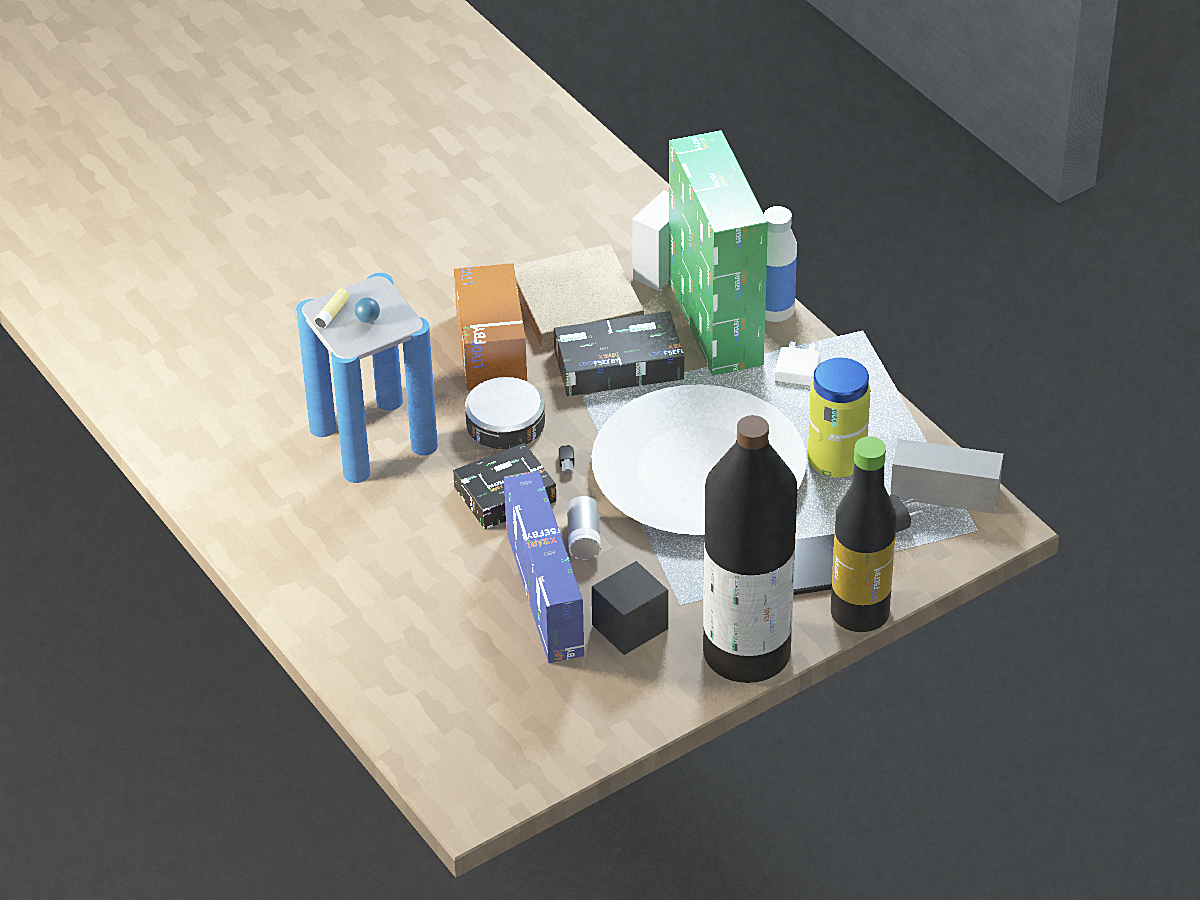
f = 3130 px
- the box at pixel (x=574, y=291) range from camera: 11 feet.
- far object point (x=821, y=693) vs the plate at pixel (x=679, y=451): Point (x=821, y=693).
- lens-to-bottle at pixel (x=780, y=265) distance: 11 feet.
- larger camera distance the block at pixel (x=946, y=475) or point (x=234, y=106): Point (x=234, y=106).
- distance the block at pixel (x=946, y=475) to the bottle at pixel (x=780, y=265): 1 foot.
